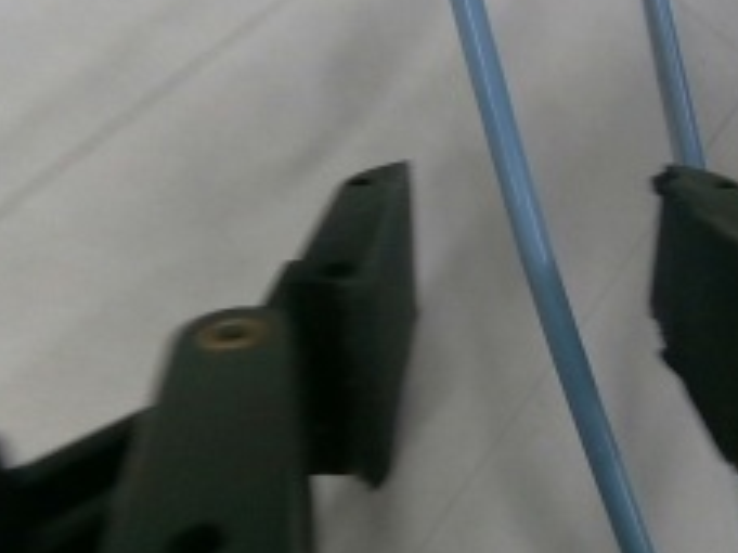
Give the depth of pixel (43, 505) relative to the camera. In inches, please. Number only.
3
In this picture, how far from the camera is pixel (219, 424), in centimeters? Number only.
7
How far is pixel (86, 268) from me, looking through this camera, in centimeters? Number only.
13
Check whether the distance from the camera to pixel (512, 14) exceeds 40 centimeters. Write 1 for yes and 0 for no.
0
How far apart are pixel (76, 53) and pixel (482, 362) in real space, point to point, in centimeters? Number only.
10
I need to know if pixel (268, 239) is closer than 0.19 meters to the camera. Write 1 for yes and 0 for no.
1
